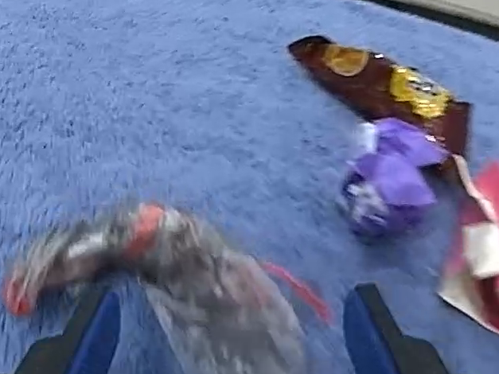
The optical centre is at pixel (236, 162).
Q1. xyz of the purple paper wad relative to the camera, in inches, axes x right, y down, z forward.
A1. (2.2, 0.4, 6.8)

